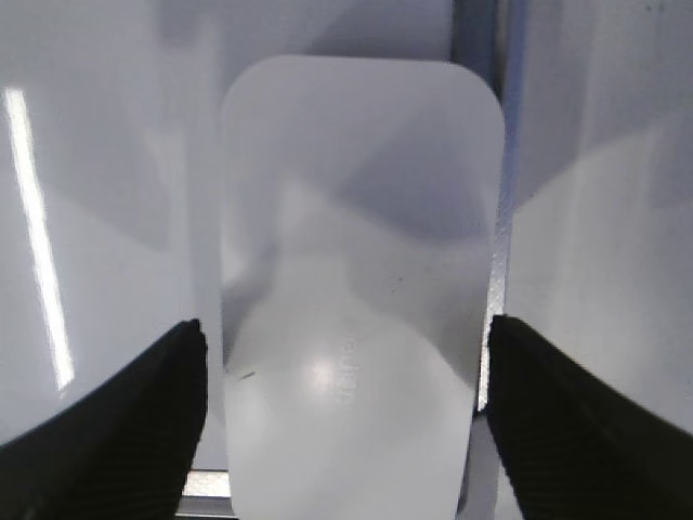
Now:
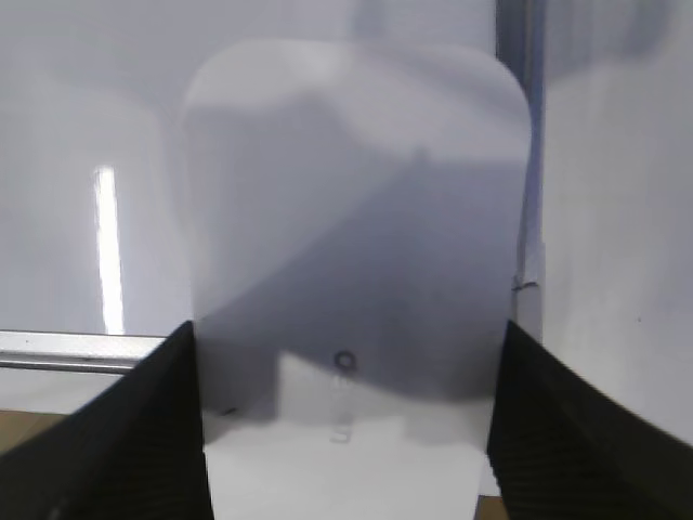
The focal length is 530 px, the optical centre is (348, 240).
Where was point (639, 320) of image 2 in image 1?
hidden
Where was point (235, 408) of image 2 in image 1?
moved
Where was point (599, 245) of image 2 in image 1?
[567, 337]
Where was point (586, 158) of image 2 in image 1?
[557, 236]
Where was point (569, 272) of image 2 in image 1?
hidden
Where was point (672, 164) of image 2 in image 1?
[665, 243]
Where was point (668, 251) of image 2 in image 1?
[649, 344]
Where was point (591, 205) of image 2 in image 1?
[561, 291]
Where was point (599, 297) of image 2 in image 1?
hidden
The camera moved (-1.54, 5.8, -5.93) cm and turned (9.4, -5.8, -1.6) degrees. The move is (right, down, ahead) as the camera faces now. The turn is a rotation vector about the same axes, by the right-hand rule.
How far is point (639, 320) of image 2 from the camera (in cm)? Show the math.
Match in image 1: hidden, so can't triangulate
Depth: about 21.8 cm
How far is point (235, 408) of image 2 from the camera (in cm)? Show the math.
Match in image 1: it moved, so can't triangulate
Depth: about 10.9 cm
